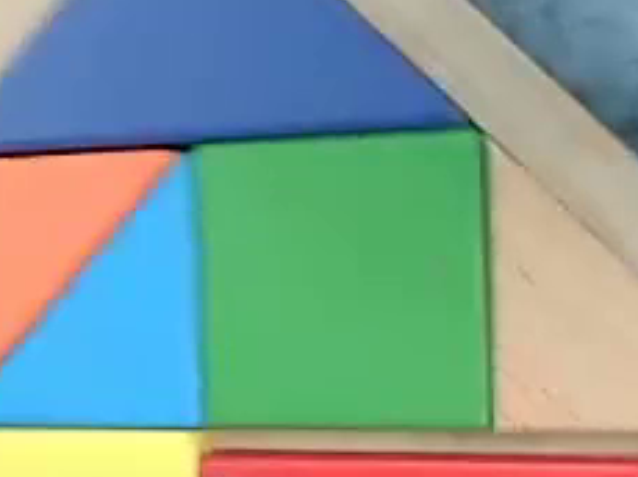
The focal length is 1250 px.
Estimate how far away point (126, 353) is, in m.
0.159
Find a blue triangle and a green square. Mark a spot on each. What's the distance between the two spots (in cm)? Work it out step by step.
Blue triangle: pixel (198, 31), depth ≈ 15.4 cm
Green square: pixel (345, 314), depth ≈ 15.1 cm
Offset in the image plane ≈ 3.9 cm
Depth offset = 15.4 − 15.1 = 0.3 cm
Distance = √(offset in the image plane² + depth offset²) = √(3.9² + 0.3²) = 3.9 cm
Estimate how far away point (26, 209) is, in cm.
16.1
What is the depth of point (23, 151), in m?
0.160
